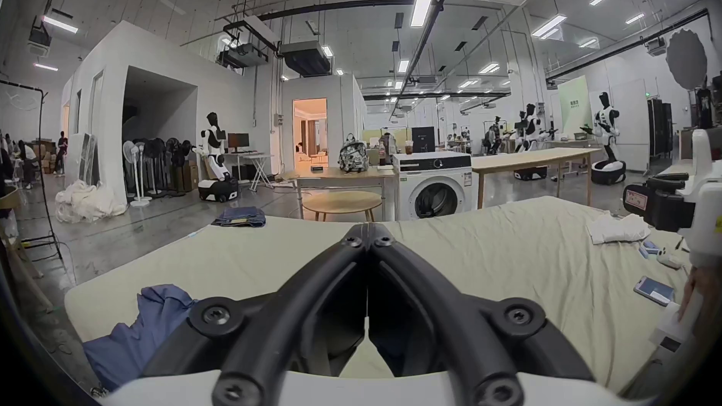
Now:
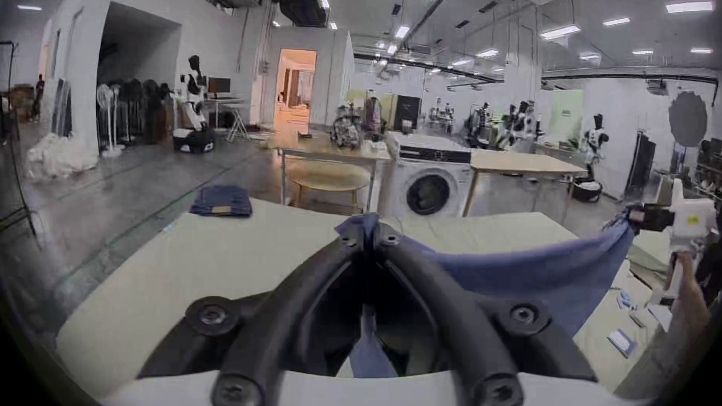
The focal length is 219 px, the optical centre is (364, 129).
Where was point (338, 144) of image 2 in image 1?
[346, 170]
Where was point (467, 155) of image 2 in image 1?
[467, 158]
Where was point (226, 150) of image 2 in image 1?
[250, 198]
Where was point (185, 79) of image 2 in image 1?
[205, 134]
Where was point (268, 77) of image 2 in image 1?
[284, 128]
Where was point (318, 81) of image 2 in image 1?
[332, 126]
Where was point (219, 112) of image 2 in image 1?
[241, 165]
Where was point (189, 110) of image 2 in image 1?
[212, 162]
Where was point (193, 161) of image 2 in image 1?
[219, 208]
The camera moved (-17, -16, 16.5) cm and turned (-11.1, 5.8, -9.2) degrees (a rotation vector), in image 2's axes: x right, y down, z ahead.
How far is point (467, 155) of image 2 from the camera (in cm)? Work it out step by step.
In image 1: (467, 158)
Lens distortion: too large to triangulate
Depth by eye ≈ 151.5 cm
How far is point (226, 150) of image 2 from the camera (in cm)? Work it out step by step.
In image 1: (250, 198)
Lens distortion: too large to triangulate
Depth by eye ≈ 339.7 cm
